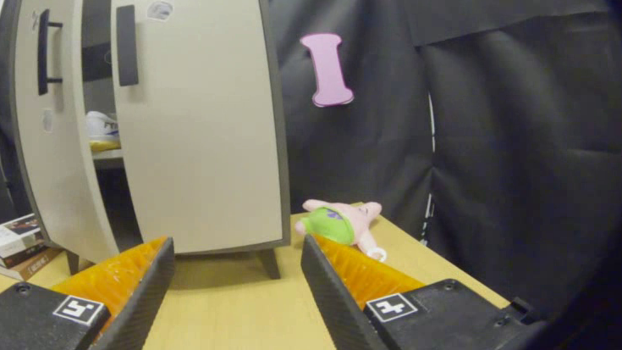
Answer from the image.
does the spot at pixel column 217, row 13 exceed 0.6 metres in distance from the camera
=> no
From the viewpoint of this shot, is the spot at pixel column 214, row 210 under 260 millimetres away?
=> no
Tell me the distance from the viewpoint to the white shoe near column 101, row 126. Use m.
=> 0.348 metres from the camera.
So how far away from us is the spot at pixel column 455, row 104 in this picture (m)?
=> 0.935 metres, roughly.
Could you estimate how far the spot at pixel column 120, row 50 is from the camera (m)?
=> It's roughly 0.263 metres from the lens.
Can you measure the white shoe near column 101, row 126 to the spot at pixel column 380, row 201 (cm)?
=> Approximately 103.3 centimetres.
